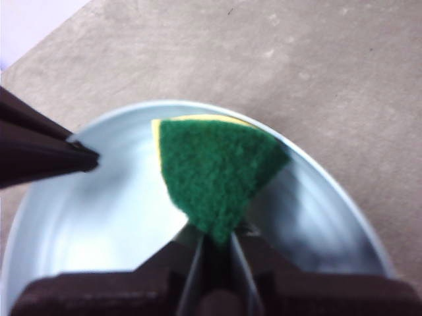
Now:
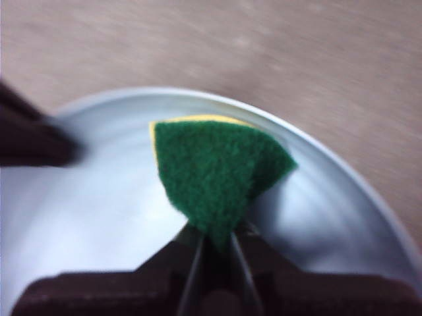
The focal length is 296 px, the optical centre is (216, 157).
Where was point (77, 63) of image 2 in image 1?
[114, 88]
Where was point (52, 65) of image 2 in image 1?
[92, 92]
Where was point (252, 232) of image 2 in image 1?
on the gripper
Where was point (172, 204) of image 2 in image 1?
moved
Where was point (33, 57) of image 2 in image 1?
[76, 86]
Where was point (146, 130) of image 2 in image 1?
hidden
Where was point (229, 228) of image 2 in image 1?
on the gripper
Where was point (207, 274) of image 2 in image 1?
on the gripper
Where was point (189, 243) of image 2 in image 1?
on the gripper
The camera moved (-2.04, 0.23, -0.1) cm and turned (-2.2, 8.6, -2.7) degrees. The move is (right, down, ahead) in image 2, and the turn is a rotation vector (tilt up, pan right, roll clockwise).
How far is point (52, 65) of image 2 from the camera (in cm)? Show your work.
Match in image 1: (92, 92)
Lens distortion: small
With the camera's turn undone = (92, 92) rotated by (2.2, -8.6, 2.7) degrees = (38, 67)
Parallax in x = 38 - 52 = -14 px
Pixels from centre = 38 - 216 = -178 px
Depth = (focal length * move right - pixels from centre * move ahead) / parallax = (296 * (-2.04) - (-178) * (-0.1)) / (-14) = (-603.84 - 17.8) / (-14) = -621.64 / (-14) = 44.4 cm
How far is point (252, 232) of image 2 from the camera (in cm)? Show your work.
Match in image 1: it moves with the camera, so can't triangulate
Estimated depth: about 10.5 cm
